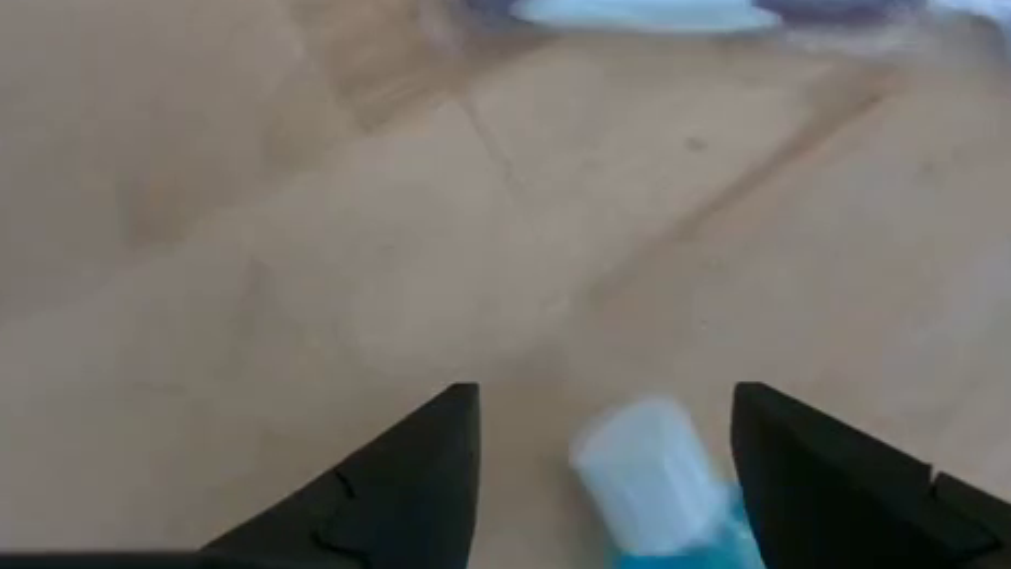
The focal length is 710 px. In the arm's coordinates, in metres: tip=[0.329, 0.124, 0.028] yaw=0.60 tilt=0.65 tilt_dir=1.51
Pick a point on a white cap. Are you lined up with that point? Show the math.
White cap: pixel (643, 463)
Where the gripper would land if lowered vertically: (533, 405)
Offset right in the picture ≈ 0.013 m
Offset up in the picture ≈ -0.010 m
Picture right, in the arm's axes = (cos(yaw), sin(yaw)) = (cos(0.60), sin(0.60)) = (0.825, 0.565)
Picture up, in the arm's axes = (-sin(yaw), cos(yaw)) = (-0.565, 0.825)
Move = offset right × picture right + offset up × picture up = 0.013 × (0.825, 0.565) + (-0.010) × (-0.565, 0.825) = (0.016, -0.001) m
New position = tip + move = (0.329, 0.124) + (0.016, -0.001) = (0.345, 0.123) m
Distance to move = √(0.016² + (-0.001)²) = 0.016 m
Lined up (within 0.02 m)? 0.016 < 0.02, so yes
